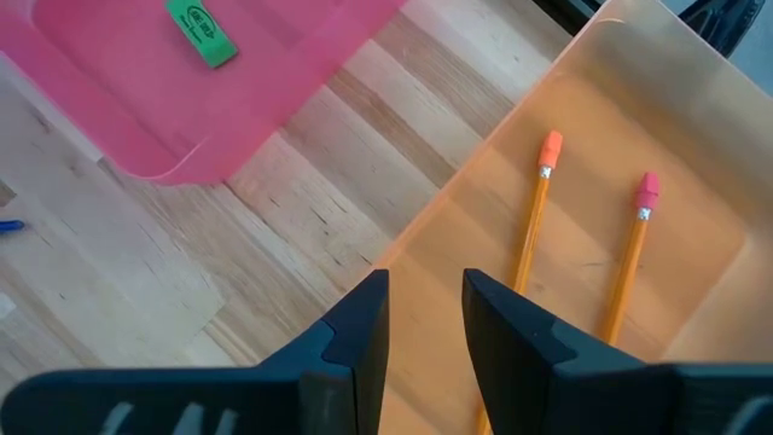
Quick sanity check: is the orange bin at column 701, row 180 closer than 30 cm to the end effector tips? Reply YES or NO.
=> YES
